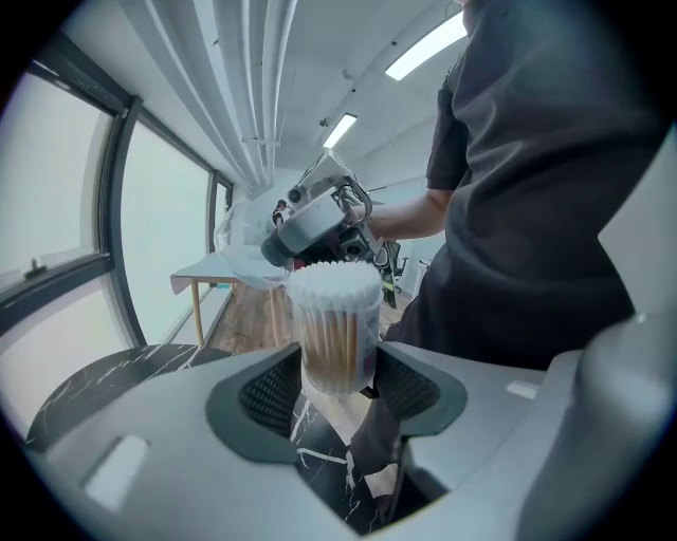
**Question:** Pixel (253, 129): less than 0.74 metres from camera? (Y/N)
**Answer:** N.

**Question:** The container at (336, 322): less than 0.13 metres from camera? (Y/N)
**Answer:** Y.

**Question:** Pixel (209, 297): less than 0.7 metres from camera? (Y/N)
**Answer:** N.

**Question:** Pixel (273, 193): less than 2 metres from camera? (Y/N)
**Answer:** N.

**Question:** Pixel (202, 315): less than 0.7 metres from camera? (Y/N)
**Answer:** N.

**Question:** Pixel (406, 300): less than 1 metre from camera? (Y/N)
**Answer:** N.

